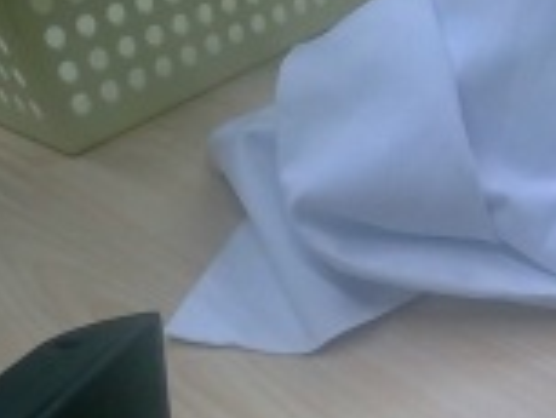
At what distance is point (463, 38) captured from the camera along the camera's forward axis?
24.3 cm

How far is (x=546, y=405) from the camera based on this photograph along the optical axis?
0.21 m

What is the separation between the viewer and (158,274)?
306 mm

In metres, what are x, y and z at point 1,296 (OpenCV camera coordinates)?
(-0.098, 0.033, 0.316)

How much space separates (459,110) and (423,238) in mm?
41

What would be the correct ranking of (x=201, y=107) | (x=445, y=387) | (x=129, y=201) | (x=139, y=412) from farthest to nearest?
(x=201, y=107), (x=129, y=201), (x=445, y=387), (x=139, y=412)

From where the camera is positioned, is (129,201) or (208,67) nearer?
(129,201)

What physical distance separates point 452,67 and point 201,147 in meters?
0.17

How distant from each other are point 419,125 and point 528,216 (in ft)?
0.14

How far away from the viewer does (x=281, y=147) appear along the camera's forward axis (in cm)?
24.6

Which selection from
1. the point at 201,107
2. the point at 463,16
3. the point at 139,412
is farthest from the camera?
the point at 201,107

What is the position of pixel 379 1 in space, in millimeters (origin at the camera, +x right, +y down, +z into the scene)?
(34, -67, 260)

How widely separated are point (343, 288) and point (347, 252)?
16 millimetres

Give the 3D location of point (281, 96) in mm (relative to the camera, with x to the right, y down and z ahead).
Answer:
(2, -34, 250)

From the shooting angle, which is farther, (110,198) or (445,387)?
(110,198)

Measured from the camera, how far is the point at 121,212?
1.147 feet

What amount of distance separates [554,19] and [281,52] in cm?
23.5

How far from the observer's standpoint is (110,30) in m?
0.39

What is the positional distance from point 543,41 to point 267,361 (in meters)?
0.13

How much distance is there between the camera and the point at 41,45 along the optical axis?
370 mm

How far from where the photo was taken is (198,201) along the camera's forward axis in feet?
1.13

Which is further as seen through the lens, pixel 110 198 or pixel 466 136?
pixel 110 198

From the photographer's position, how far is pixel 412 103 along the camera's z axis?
9.34 inches
